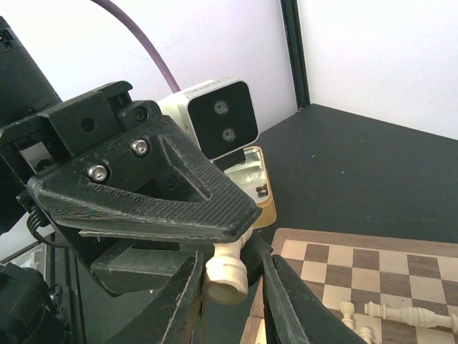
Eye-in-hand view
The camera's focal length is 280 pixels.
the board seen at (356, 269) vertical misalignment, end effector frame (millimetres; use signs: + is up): -190
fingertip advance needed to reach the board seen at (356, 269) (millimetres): 193
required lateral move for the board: right
